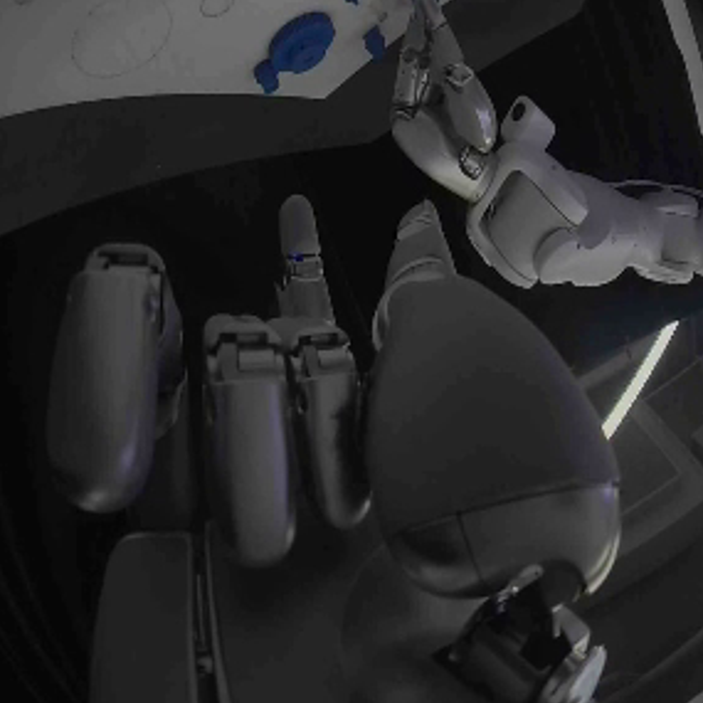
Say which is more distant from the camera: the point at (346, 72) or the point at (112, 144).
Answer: the point at (346, 72)
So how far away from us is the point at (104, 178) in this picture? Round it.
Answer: around 26 centimeters
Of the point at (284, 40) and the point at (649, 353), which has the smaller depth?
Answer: the point at (284, 40)
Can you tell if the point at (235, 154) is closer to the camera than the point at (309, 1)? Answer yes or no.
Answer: no
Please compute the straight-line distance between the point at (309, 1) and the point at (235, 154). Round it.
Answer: around 26 centimeters
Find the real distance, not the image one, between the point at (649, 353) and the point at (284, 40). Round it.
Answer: around 204 centimeters
